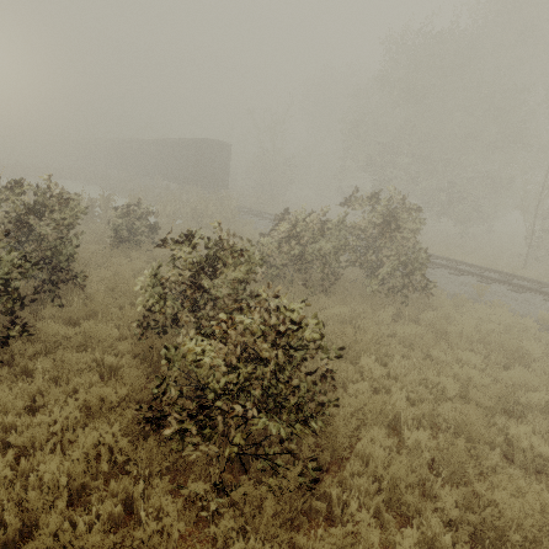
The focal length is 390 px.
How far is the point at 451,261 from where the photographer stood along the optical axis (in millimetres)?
17250

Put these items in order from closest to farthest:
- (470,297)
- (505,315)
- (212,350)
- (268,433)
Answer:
(212,350) < (268,433) < (505,315) < (470,297)

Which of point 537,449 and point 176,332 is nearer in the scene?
point 537,449

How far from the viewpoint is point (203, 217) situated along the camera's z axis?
75.8 ft

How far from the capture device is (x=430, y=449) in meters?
5.70

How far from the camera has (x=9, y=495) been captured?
413cm

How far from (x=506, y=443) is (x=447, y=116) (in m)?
24.9

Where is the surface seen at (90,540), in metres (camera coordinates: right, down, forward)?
(-1.62, 2.32, 3.49)

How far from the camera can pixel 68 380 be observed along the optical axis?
6512 millimetres

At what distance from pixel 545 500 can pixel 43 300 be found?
10123mm

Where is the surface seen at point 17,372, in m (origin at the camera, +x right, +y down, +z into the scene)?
(-4.27, 1.61, 6.41)

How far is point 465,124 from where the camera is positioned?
989 inches

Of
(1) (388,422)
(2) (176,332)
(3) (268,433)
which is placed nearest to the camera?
(3) (268,433)

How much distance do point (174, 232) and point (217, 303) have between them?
13348mm

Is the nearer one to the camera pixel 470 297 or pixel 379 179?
pixel 470 297

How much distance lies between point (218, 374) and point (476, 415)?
4295 millimetres

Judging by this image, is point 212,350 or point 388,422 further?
point 388,422

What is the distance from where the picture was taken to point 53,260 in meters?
8.86

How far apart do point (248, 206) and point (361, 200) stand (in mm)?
19909

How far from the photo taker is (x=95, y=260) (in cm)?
1275
